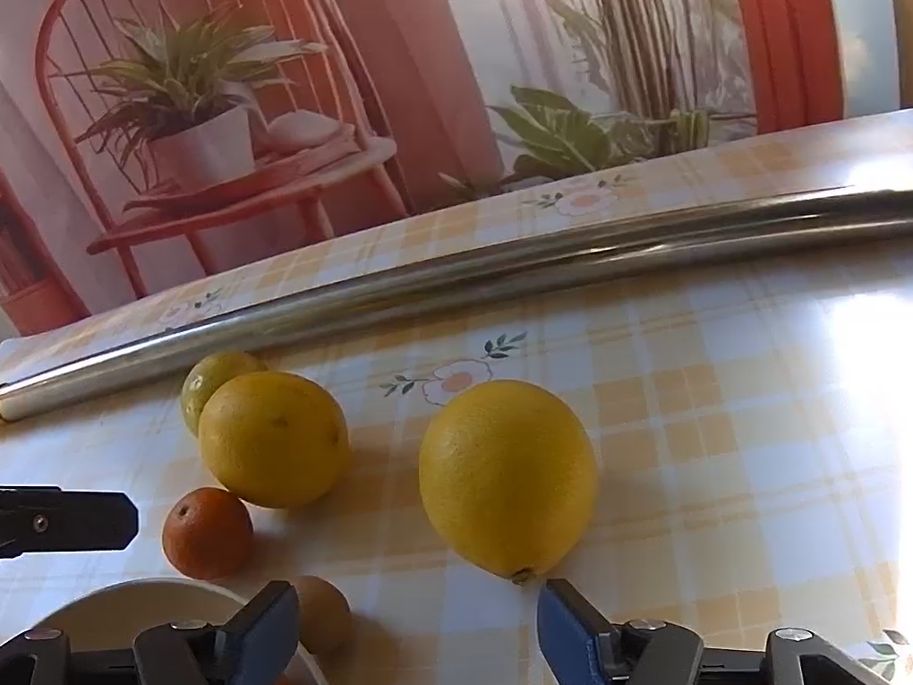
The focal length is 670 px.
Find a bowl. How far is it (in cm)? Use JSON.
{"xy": [101, 620], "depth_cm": 23.1}
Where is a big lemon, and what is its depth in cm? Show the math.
Pixel: (504, 458)
Opposite edges: (442, 409), (575, 543)
Apparent span = sqrt((575 - 442)^2 + (543 - 409)^2) = 189 px
Real span ≈ 5.7 cm
Distance = focal length * real span / apparent span = 670 * 5.7 / 189 = 20.2 cm
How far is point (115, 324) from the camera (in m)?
0.499
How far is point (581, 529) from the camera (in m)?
0.189
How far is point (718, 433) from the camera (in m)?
0.222
